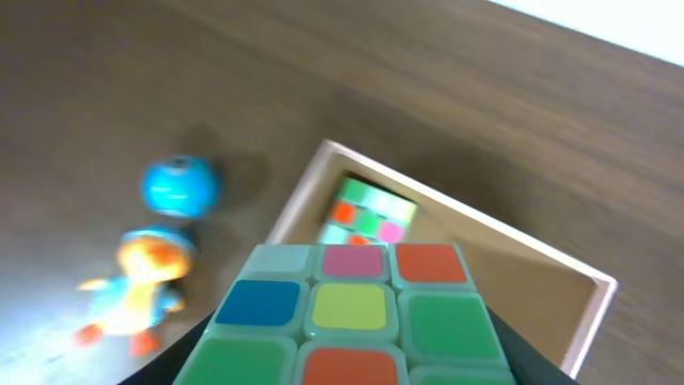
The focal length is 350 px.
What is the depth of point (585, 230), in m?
0.290
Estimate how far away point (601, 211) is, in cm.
29.1
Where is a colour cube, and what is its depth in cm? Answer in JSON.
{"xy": [371, 214], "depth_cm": 26.7}
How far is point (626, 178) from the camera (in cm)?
29.4
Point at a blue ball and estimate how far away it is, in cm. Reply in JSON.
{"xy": [179, 186], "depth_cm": 30.7}
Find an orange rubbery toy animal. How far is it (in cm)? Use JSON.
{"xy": [134, 299], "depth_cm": 30.0}
